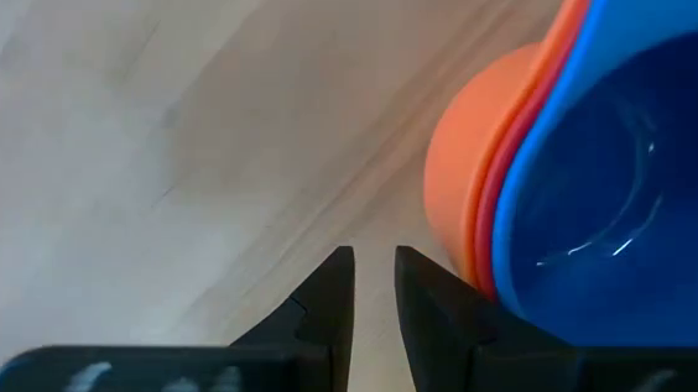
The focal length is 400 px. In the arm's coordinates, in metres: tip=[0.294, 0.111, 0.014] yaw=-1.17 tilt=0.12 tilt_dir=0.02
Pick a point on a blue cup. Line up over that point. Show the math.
Blue cup: at (615, 223)
Spot straight below the gripper: (368, 235)
Offset right in the picture ≈ 0.074 m
Offset up in the picture ≈ 0.008 m
Picture right, in the arm's axes = (cos(yaw), sin(yaw)) = (cos(-1.17), sin(-1.17)) = (0.390, -0.921)
Picture up, in the arm's axes = (-sin(yaw), cos(yaw)) = (0.921, 0.390)
Move = offset right × picture right + offset up × picture up = 0.074 × (0.390, -0.921) + 0.008 × (0.921, 0.390) = (0.036, -0.065) m
Goal = tip + move = (0.294, 0.111) + (0.036, -0.065) = (0.330, 0.046) m
Length of the move = √(0.036² + (-0.065)²) = 0.074 m
Already lined up (within 0.02 m)? 0.074 ≥ 0.02, so no
